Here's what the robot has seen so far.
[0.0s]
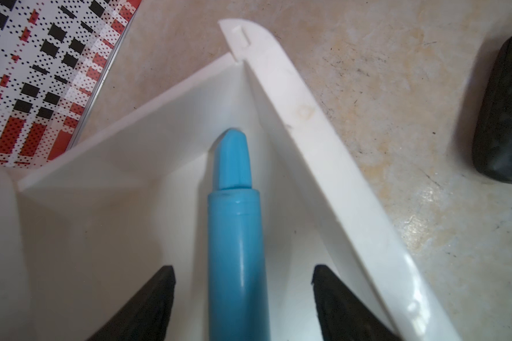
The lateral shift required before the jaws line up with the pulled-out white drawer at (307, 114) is 0.9 inches right.
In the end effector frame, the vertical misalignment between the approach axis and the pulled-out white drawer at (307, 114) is 2.8 inches up.
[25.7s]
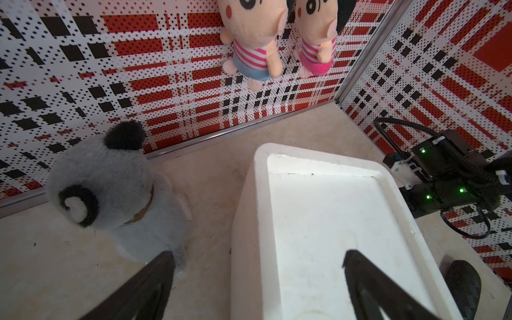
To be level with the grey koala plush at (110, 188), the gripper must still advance 4.4 inches.
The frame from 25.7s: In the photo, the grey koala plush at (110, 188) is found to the left of the gripper.
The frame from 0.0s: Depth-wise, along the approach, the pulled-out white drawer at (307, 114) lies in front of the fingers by 0.4 inches.
